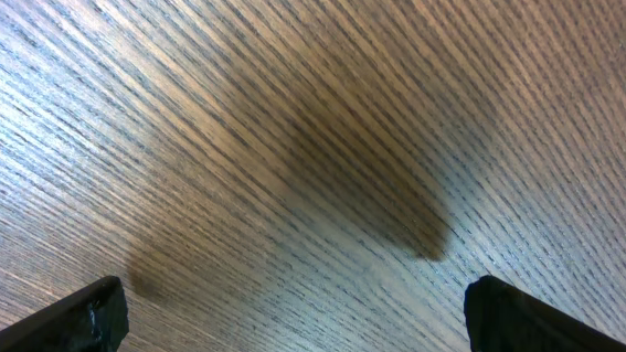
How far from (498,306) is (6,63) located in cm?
12.3

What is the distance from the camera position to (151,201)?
9.0 centimetres

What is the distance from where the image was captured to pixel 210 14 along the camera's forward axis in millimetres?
74

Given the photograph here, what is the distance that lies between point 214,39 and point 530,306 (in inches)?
3.45

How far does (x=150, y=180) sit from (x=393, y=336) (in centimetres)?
8.9

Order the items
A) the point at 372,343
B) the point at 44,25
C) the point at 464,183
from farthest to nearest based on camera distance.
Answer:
the point at 372,343 > the point at 464,183 > the point at 44,25

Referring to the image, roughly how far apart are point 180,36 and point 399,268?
0.276ft

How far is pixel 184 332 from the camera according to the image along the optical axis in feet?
0.358

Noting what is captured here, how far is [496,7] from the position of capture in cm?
7.9

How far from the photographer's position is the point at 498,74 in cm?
8.5

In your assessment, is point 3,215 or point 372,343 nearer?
point 3,215

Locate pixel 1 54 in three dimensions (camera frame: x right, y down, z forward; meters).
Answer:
(-0.066, -0.026, 0.073)

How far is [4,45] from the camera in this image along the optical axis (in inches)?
2.85

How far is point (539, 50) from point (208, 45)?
0.076m

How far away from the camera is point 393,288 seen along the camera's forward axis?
0.109 metres

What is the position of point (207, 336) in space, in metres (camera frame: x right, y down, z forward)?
(-0.033, 0.050, 0.111)

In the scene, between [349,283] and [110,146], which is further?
[349,283]

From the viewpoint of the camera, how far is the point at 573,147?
0.312 ft

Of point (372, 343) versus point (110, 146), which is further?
point (372, 343)

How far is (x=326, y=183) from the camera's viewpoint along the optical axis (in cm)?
9.3

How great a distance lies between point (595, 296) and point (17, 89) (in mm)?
172

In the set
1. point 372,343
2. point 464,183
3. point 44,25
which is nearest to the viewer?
point 44,25

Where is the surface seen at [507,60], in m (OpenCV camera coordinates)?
(0.045, -0.027, 0.084)
